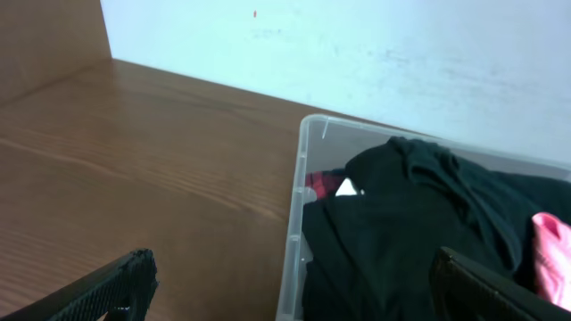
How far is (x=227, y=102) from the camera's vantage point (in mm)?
618

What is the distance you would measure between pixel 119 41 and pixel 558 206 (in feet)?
2.726

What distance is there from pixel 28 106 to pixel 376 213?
60.2cm

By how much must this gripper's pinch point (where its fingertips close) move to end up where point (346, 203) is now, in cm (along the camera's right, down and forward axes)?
(4.8, 0.0, 13.7)

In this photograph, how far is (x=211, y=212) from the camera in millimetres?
382

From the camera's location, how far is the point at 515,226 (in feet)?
0.767

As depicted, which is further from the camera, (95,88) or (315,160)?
(95,88)

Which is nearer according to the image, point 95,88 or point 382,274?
point 382,274

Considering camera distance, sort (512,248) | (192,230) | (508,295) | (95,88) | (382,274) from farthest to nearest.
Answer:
(95,88) > (192,230) > (512,248) > (382,274) > (508,295)

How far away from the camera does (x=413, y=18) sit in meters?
0.531

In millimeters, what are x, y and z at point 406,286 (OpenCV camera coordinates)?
(78, 82, 189)

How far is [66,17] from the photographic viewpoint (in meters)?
0.563

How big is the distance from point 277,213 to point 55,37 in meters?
0.555

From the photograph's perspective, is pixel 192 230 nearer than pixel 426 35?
Yes

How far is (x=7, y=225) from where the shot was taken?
0.322 metres

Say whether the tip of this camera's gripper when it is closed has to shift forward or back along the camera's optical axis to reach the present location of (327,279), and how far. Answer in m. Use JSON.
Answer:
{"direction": "forward", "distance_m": 0.113}

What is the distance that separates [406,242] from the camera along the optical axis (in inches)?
8.33

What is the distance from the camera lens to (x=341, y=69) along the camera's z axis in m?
0.610

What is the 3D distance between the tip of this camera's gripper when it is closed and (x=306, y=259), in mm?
135

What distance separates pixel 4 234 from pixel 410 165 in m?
0.429

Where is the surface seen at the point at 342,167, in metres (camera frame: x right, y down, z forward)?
(0.068, 0.007, 0.363)

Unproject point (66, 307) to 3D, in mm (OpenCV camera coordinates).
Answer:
(-47, 31, 61)

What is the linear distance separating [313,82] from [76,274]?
52.6 centimetres

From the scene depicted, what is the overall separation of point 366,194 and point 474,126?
525mm

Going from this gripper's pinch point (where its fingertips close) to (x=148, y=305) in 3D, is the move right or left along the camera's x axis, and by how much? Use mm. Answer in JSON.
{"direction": "left", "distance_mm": 45}

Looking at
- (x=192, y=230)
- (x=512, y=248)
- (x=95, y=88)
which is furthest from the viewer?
(x=95, y=88)

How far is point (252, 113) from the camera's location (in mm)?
597
